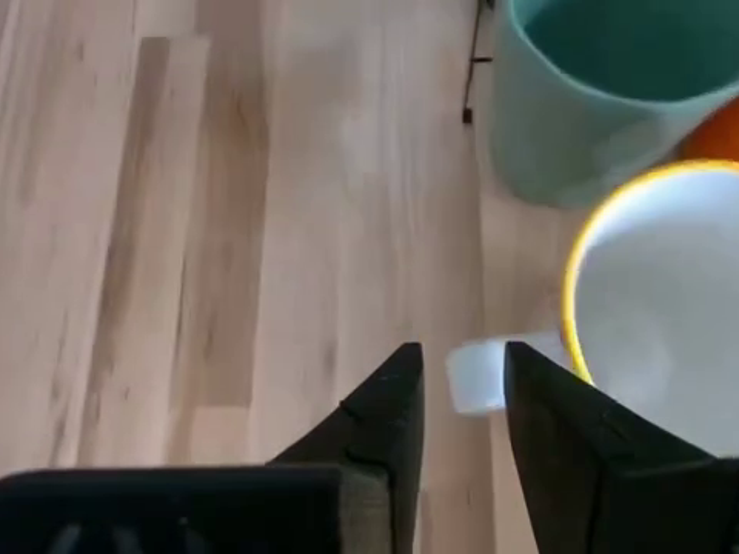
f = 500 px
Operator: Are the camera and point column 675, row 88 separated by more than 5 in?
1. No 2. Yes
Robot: 2
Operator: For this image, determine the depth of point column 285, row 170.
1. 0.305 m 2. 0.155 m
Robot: 1
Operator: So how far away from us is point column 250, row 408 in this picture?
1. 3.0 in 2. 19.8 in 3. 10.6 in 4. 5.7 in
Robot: 3
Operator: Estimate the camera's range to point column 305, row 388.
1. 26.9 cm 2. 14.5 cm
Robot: 1
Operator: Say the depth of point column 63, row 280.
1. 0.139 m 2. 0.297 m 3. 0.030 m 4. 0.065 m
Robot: 2
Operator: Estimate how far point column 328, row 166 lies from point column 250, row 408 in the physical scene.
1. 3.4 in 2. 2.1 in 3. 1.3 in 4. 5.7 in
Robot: 4
